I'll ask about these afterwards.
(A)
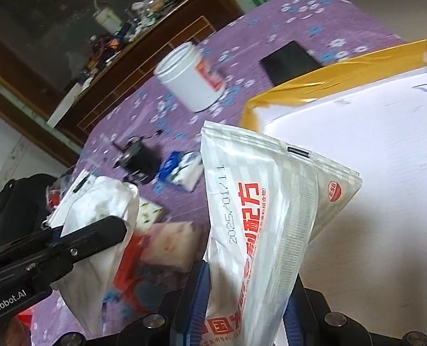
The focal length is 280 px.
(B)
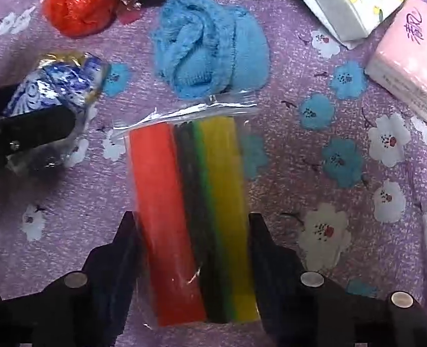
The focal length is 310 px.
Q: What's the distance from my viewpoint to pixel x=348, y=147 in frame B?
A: Maybe 13.4 cm.
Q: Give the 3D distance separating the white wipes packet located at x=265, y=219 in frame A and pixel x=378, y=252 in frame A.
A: Roughly 13.8 cm.
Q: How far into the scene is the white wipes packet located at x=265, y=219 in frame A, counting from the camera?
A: 9.7 cm, roughly.
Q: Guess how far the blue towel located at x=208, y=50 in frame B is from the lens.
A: Roughly 12.6 cm.
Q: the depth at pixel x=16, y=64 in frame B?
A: Pixel x=16, y=64 in frame B sits about 20.4 cm away.
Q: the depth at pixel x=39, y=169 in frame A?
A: It's about 176.8 cm away.
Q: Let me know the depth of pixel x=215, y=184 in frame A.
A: Roughly 11.0 cm from the viewpoint.
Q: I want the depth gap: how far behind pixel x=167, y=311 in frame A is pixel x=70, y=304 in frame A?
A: Just about 7.8 cm.
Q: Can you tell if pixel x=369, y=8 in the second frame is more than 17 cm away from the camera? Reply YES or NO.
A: NO.
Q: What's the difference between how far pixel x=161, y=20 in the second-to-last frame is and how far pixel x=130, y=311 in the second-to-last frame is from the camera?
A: About 82.3 cm further away.
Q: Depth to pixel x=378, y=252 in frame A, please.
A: 17.8 cm.
